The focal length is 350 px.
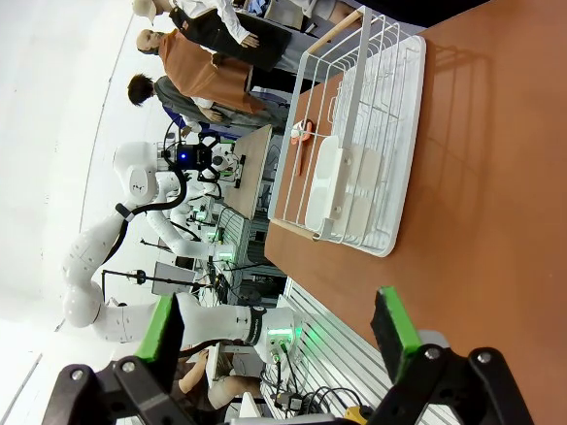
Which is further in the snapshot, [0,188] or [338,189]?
[0,188]

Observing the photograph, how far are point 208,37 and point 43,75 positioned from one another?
101.16 inches

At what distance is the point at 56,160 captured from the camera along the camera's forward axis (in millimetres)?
3098

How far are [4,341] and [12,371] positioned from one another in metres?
0.519

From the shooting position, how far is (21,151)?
2954 mm

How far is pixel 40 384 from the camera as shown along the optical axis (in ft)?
7.706

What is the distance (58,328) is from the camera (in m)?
3.203

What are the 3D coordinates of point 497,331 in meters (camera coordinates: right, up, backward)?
(0.261, -0.144, -0.356)

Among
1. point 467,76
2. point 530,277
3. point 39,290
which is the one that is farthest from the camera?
point 39,290

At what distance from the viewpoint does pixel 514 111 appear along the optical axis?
0.394 metres

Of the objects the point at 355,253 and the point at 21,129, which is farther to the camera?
the point at 21,129

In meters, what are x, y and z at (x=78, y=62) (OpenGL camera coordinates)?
(-2.143, 1.573, -3.004)

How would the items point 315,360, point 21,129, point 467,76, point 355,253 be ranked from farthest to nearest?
point 21,129 > point 315,360 > point 355,253 > point 467,76

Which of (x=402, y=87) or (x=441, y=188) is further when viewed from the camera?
(x=402, y=87)

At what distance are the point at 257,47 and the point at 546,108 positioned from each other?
1.584 metres

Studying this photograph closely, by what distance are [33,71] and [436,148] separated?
397.8cm

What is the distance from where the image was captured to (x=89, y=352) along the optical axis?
3049 millimetres

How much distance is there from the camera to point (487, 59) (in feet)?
1.468

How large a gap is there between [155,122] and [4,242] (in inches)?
86.76

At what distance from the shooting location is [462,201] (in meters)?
0.469

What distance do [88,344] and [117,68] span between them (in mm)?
2923

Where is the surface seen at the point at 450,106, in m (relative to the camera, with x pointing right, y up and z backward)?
(0.282, 0.179, -0.529)

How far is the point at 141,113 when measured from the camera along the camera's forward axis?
3.298m
